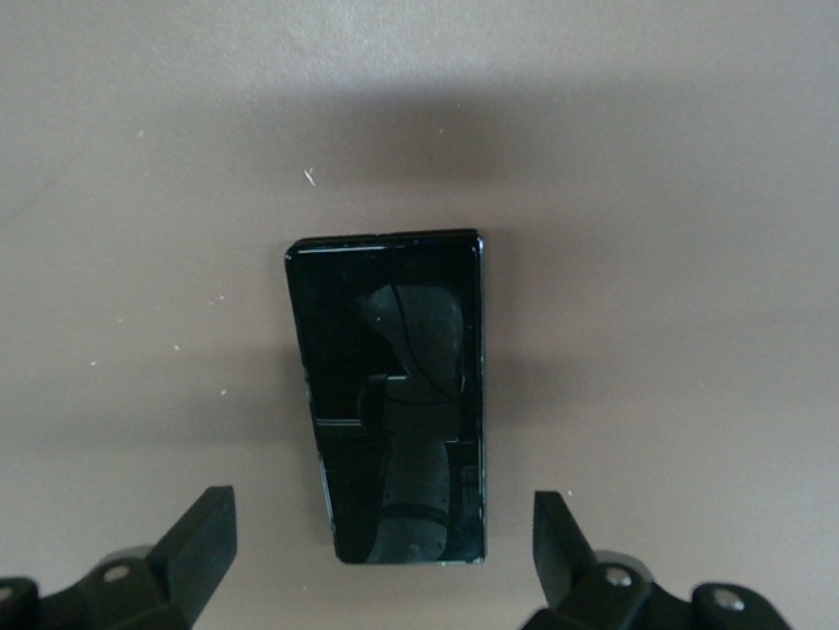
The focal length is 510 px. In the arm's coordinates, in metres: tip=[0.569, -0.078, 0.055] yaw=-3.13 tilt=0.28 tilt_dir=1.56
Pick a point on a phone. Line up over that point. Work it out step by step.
Phone: pixel (388, 305)
Where the gripper would land: (395, 418)
Error right in the picture ≈ 0.000 m
Error up in the picture ≈ 0.050 m
Picture right, in the arm's axes = (cos(yaw), sin(yaw)) = (cos(-3.13), sin(-3.13)) = (-1.000, -0.012)
Picture up, in the arm's axes = (-sin(yaw), cos(yaw)) = (0.012, -1.000)
Move = error right * picture right + error up * picture up = 0.000 * (-1.000, -0.012) + 0.050 * (0.012, -1.000) = (0.001, -0.050) m
Target = tip + move = (0.569, -0.078) + (0.001, -0.050) = (0.570, -0.128) m
Length of the move = sqrt(0.001^2 + (-0.050)^2) = 0.050 m
Already lined up (within 0.02 m)? 0.050 >= 0.02, so no
